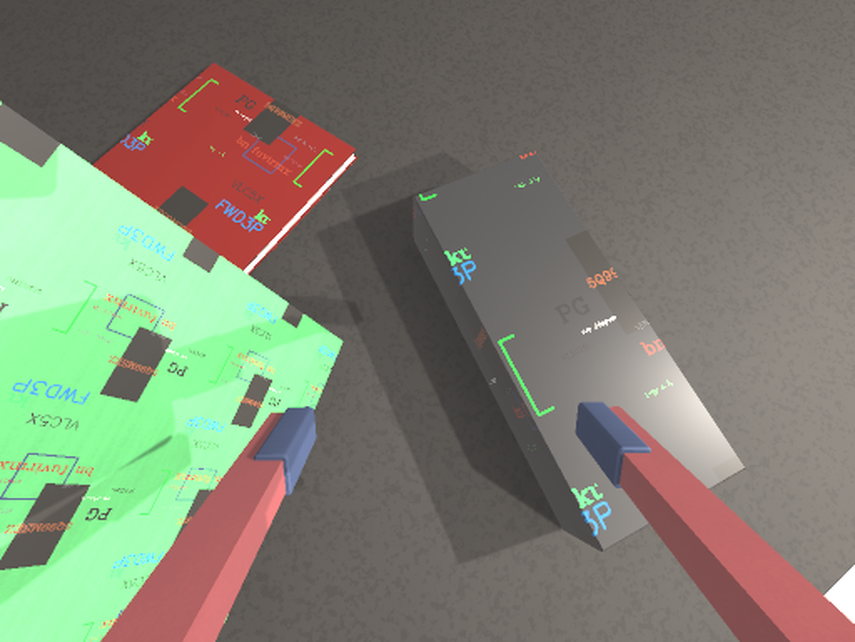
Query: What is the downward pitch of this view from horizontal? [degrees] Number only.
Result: 72
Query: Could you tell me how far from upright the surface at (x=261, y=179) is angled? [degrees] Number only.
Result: 90
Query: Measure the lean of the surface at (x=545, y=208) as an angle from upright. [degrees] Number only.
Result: 90
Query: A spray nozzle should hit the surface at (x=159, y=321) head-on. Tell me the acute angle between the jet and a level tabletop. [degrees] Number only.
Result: 21
